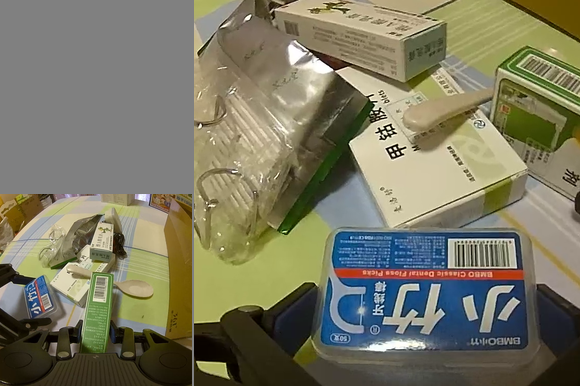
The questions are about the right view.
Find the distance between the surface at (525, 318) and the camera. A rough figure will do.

122 mm.

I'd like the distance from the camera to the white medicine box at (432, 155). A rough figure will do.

183 mm.

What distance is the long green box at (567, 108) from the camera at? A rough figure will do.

158 mm.

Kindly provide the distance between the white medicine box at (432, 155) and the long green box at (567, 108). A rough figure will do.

67 mm.

